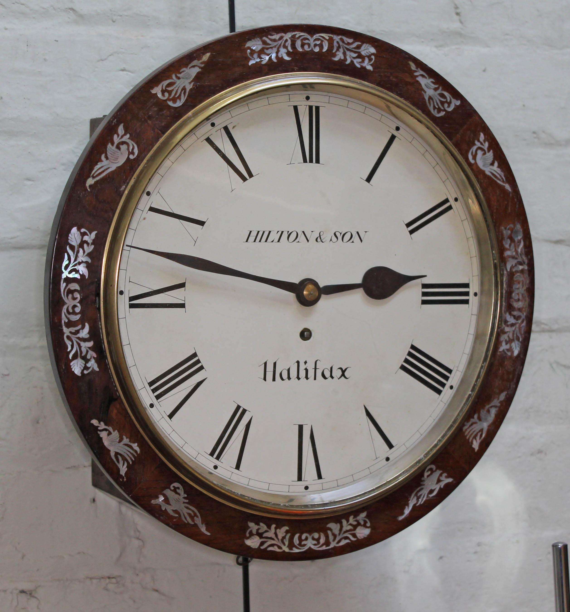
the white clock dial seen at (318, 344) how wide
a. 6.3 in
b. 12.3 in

b

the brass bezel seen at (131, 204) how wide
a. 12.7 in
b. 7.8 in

a

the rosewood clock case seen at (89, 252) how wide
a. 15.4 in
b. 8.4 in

a

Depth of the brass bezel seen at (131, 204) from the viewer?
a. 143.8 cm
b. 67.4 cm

b

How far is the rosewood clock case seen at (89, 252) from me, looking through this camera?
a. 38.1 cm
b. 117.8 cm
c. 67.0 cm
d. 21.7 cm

c

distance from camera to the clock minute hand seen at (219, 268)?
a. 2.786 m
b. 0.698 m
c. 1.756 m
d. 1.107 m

b

